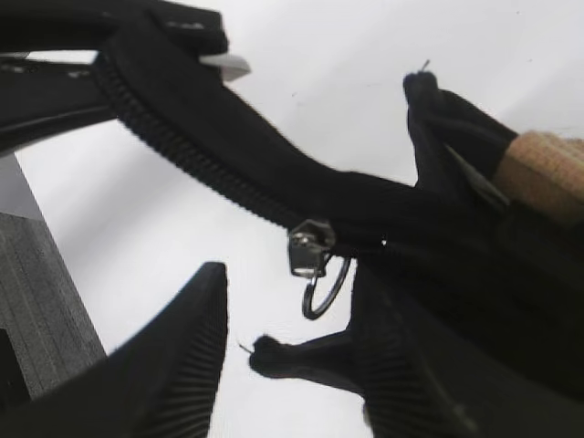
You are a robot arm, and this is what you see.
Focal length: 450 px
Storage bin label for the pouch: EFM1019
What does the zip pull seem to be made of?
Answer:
It seems to be made of shiny metal.
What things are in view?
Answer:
A black fabric item with a zipper and metal zip pull, dark gripper fingers, a tan object, a white surface and a grey wood-grain area.
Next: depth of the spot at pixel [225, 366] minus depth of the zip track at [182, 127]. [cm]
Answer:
25.4 cm
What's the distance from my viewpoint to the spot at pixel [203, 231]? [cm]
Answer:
37.9 cm
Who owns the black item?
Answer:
I can't tell who owns it from the photo.
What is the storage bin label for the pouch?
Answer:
EFM1019
